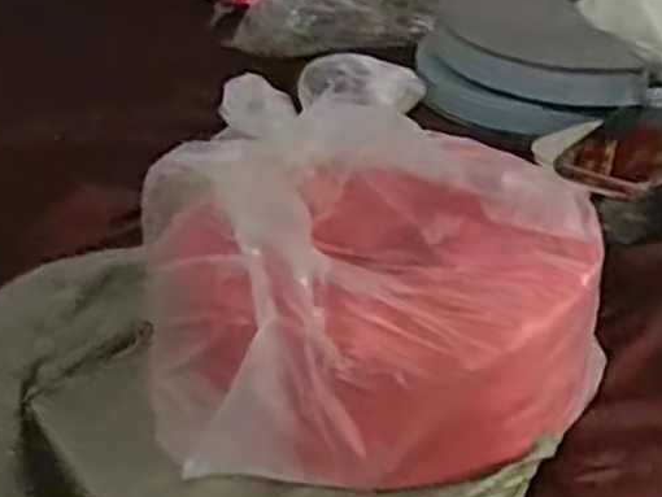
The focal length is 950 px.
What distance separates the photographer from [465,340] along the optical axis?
54.3cm

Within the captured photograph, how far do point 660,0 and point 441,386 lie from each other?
22.17 inches

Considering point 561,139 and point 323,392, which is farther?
point 561,139

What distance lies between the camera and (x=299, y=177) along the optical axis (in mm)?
594

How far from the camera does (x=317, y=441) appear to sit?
1.750 feet

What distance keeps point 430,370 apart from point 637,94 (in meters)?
0.435

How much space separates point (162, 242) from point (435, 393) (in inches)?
7.78

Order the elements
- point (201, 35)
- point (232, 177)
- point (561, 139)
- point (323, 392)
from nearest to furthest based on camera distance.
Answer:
1. point (323, 392)
2. point (232, 177)
3. point (561, 139)
4. point (201, 35)

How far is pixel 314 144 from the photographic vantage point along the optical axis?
24.26 inches

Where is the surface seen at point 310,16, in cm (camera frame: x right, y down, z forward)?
(-2.3, -27.1, 110.5)

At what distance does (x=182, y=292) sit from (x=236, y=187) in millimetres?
70

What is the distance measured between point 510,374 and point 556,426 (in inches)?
3.28

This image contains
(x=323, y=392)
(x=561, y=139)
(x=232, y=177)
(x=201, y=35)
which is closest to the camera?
(x=323, y=392)

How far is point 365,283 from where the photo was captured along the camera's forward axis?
0.569 metres

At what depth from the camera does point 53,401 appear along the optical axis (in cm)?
68.6

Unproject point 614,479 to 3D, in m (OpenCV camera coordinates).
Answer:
(0.174, 0.142, 0.598)

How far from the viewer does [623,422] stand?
63.9 centimetres

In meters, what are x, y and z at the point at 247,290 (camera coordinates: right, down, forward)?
(-0.046, 0.023, 0.525)

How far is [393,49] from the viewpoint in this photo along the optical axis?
113.2cm

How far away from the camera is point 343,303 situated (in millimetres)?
542

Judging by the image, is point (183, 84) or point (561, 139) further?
point (183, 84)

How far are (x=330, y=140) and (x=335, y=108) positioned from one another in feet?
0.111

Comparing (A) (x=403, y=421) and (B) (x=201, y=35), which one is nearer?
(A) (x=403, y=421)
